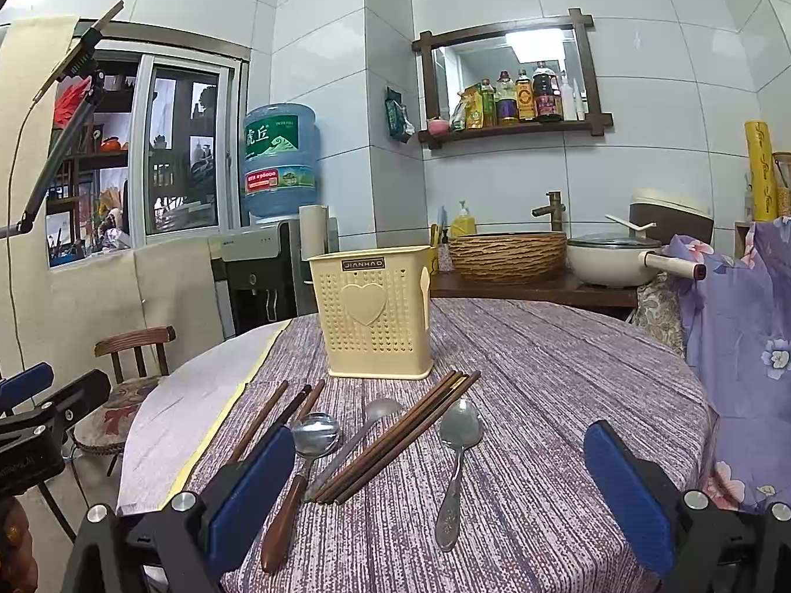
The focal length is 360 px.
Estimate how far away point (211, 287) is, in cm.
106.5
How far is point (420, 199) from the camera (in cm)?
140.8
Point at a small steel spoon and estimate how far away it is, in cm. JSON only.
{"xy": [460, 425], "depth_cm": 29.6}
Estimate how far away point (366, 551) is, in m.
0.18
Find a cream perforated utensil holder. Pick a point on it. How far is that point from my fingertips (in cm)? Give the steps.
Where the fingertips would meet: pixel (440, 421), depth ~ 12.9 cm
Cream perforated utensil holder: pixel (373, 296), depth ~ 40.7 cm
Forward = object depth - fingertip depth = 40.7 - 12.9 = 27.8 cm
Right of the fingertips ~ -7.4 cm
Down from the fingertips ~ -6.6 cm
Straight-line distance = sqrt(forward**2 + right**2 + down**2) = sqrt(27.8**2 + (-7.4)**2 + (-6.6)**2) = 29.5 cm
